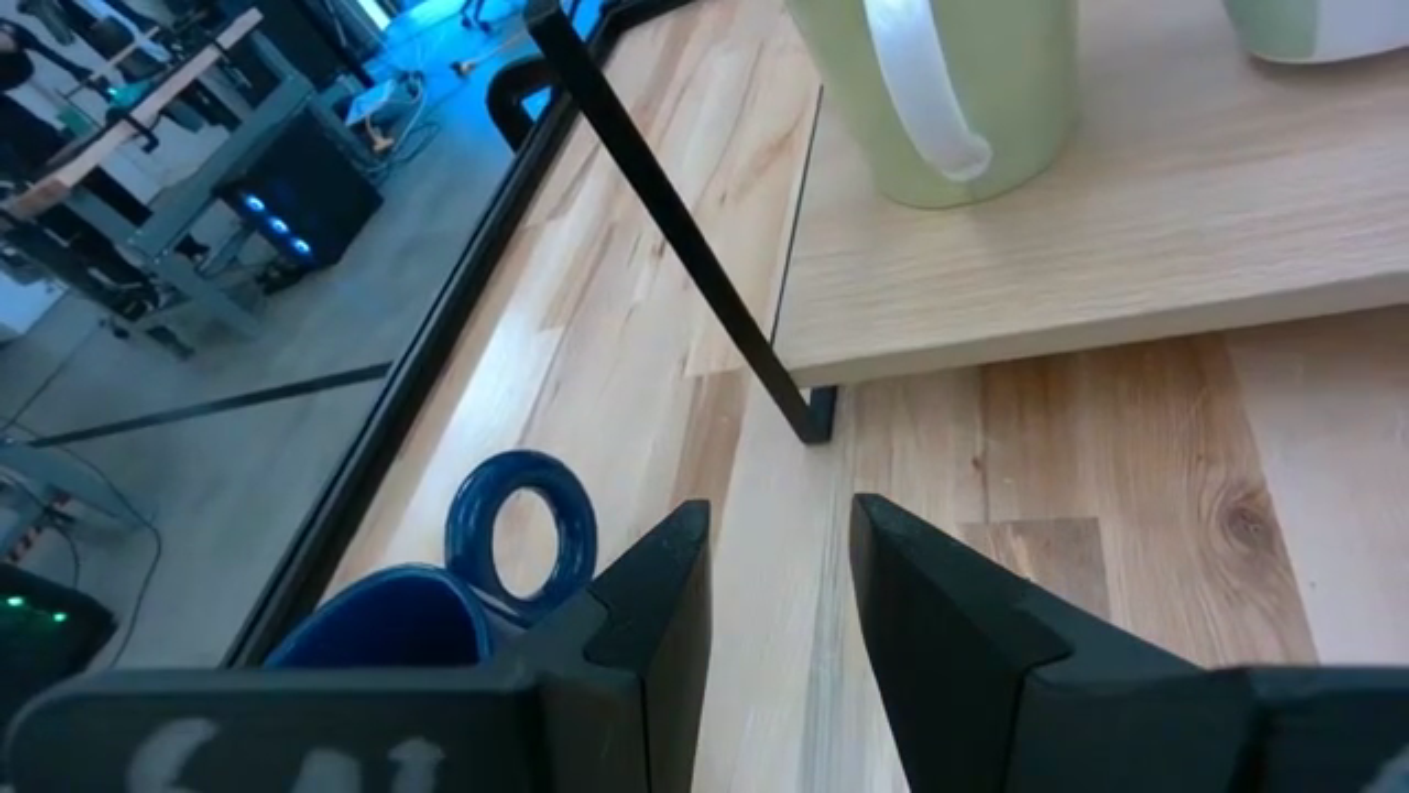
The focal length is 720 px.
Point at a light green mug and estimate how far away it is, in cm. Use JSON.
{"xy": [965, 131], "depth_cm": 19.9}
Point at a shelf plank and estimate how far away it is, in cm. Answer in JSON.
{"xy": [1211, 216], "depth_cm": 21.0}
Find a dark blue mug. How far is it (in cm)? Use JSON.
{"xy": [428, 615], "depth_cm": 21.4}
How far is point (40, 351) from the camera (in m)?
4.54
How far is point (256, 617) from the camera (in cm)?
35.7
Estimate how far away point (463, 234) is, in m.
2.78
